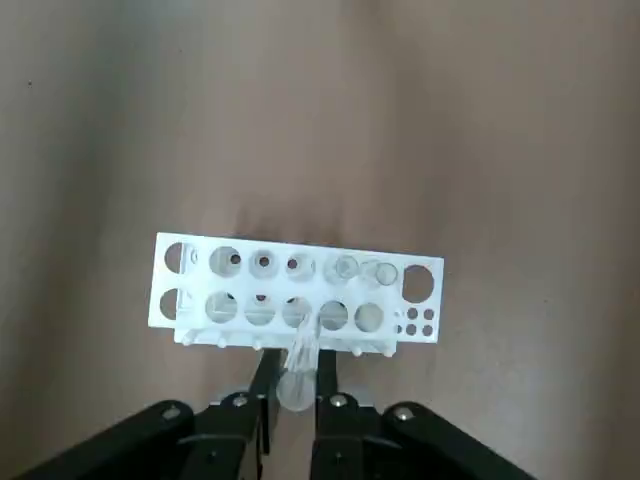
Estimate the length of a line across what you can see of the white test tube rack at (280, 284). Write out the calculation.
Real size ≈ 22.2 cm
Opposite edges: (151, 286), (439, 311)
Size in pixels = sqrt((439 - 151)^2 + (311 - 286)^2) = 289 px
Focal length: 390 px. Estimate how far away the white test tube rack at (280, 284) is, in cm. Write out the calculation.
Distance = focal length * real size / size in pixels = 390 * 22.2 / 289 = 30.0 cm
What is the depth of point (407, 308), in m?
0.309
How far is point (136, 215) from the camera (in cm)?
36.7
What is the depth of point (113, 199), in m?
0.364
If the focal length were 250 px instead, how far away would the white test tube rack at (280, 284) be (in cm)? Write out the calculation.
Distance = focal length * real size / size in pixels = 250 * 22.2 / 289 = 19.2 cm
